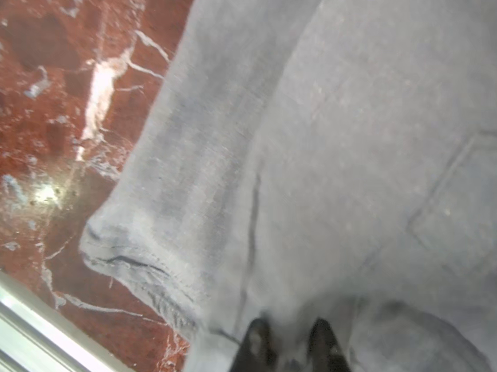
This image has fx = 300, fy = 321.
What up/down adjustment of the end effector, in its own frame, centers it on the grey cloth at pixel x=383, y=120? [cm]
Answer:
up by 5.5 centimetres
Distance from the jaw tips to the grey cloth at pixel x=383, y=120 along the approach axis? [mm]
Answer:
32 millimetres
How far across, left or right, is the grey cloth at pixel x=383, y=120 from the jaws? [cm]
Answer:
right by 3.4 centimetres
